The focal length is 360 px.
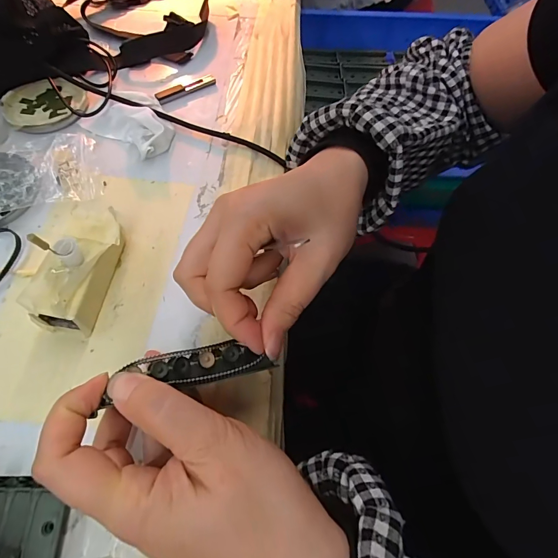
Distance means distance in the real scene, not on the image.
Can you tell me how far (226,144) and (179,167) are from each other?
50 millimetres

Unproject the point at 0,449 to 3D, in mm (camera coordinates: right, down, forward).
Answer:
(-161, 97, 209)

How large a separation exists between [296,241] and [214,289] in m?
0.049

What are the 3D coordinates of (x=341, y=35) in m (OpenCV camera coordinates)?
(0.114, -0.460, 0.643)

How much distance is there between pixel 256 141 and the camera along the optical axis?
12.82 inches

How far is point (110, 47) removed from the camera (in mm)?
381

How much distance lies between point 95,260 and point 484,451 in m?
0.282

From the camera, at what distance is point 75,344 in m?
0.240

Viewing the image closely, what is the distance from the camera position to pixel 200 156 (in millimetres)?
323

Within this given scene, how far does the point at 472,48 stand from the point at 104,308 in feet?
1.166

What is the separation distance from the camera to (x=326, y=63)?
0.658 meters

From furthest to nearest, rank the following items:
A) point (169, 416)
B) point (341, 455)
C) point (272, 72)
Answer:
point (272, 72)
point (341, 455)
point (169, 416)

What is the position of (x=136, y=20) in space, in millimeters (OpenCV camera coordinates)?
(-185, -333, 412)

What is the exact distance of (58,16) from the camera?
1.045 feet

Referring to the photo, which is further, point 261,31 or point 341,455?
point 261,31

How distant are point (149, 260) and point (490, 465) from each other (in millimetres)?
265

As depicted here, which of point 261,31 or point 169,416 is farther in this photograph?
point 261,31

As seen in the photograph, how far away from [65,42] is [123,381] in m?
0.369

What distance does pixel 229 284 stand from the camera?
182 millimetres

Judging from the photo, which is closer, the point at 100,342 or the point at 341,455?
the point at 341,455

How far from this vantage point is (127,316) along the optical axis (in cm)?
25.1

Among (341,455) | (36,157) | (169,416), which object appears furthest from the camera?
(36,157)

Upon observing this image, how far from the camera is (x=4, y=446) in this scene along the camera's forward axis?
0.210 metres
